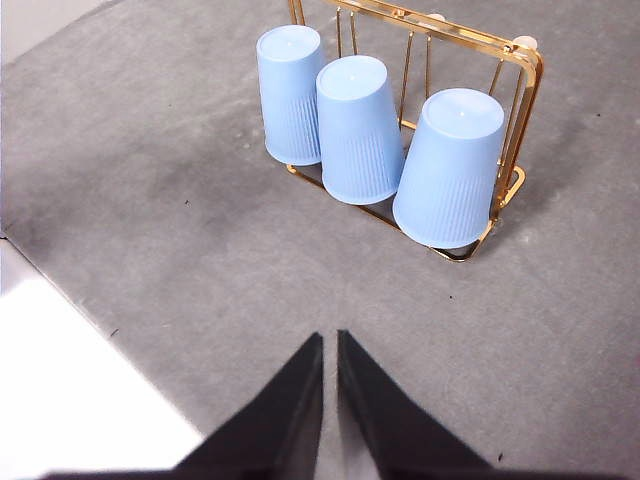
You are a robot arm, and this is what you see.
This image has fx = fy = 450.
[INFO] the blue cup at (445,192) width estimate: 66 mm
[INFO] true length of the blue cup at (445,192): 124 mm
